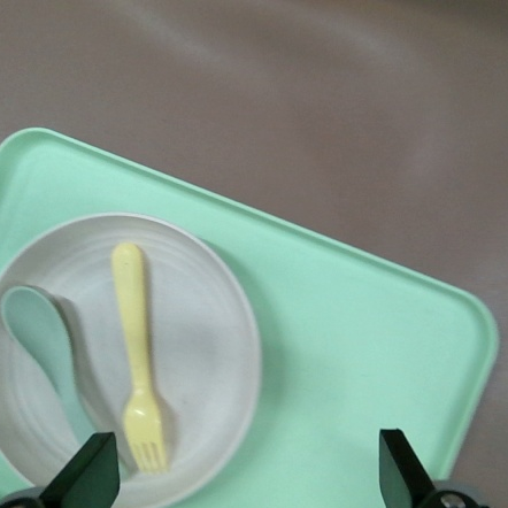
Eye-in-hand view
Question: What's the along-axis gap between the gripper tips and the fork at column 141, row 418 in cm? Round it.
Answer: About 13 cm

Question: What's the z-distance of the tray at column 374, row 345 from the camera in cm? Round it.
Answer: About 30 cm

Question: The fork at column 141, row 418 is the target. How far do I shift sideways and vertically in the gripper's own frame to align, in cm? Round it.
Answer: 8 cm to the left and 5 cm down

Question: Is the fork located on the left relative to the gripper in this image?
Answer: Yes

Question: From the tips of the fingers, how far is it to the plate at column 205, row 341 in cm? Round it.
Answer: About 15 cm

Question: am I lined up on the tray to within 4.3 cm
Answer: No

